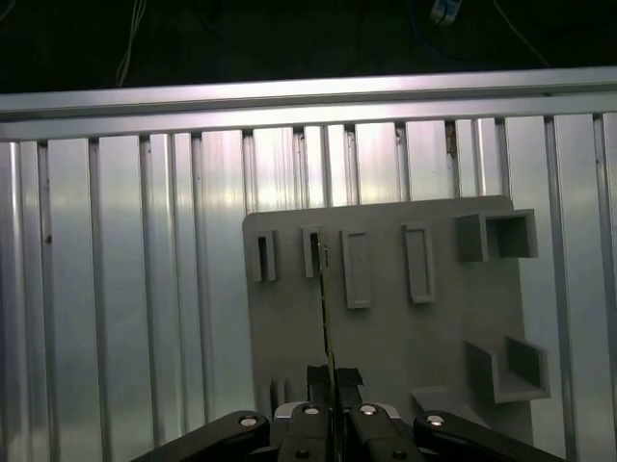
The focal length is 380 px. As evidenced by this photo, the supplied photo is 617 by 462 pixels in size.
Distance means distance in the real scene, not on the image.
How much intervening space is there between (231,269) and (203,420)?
116 millimetres

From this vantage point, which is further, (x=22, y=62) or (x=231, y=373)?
(x=22, y=62)

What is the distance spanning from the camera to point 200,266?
29.3cm

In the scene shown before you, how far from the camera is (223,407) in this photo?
0.287m

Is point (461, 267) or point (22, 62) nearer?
point (461, 267)

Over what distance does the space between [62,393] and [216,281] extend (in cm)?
14.5

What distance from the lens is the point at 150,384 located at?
0.288 m

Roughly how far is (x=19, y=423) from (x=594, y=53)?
1.523m

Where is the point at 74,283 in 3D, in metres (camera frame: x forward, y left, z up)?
(0.290, 0.178, -0.036)

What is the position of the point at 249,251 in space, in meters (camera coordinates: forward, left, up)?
(0.268, 0.040, -0.011)

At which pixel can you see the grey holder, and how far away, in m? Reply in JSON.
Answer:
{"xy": [433, 338], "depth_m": 0.284}

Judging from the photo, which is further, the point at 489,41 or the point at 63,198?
the point at 489,41

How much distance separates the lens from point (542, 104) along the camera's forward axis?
0.982 ft

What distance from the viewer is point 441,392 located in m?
0.277

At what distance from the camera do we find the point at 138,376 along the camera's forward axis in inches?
11.33

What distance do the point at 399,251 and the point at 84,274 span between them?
0.787 ft

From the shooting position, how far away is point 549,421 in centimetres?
29.1

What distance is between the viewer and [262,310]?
284 mm
